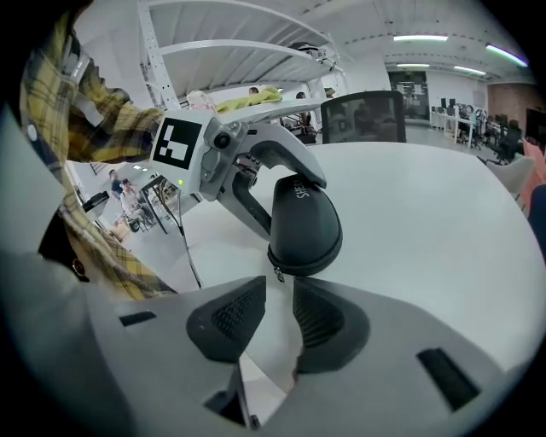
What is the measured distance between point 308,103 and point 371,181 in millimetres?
964

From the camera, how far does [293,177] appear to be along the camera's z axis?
5.67 inches

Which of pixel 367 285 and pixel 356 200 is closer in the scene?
pixel 367 285

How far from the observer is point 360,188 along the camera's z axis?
0.205 m

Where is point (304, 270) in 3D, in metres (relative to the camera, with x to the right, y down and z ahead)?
(0.022, 0.045, 0.095)

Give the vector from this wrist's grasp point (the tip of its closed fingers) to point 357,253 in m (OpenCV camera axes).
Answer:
(0.096, -0.010, 0.017)

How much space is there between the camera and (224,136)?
0.377 ft

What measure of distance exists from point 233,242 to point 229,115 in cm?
59.9

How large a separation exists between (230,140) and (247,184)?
0.053 meters

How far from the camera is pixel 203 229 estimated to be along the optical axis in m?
0.271

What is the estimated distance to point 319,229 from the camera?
10.1 centimetres

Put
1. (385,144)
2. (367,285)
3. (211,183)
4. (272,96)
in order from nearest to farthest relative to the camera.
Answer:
(367,285)
(211,183)
(385,144)
(272,96)

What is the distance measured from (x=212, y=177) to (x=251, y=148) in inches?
2.08

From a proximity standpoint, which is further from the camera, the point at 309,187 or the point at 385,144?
the point at 385,144

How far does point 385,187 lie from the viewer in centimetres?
18.3

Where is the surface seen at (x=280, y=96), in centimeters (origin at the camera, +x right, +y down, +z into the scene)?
(2.1, -68.5, 59.9)

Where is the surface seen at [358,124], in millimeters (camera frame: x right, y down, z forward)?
(458, -500, 557)

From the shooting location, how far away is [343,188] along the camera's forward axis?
0.222m

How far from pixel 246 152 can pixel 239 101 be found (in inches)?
32.15

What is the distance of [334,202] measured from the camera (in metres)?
0.200

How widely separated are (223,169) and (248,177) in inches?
1.28

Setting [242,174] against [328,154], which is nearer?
[242,174]

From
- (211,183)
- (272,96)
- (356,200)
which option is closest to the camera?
(211,183)

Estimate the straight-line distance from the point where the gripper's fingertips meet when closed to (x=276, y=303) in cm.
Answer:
3.7

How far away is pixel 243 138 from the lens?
0.120m

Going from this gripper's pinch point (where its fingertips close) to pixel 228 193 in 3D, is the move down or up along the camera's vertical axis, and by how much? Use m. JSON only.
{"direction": "up", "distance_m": 0.075}

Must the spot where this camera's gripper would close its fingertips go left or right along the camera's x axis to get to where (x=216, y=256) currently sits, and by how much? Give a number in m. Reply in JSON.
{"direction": "left", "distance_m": 0.090}
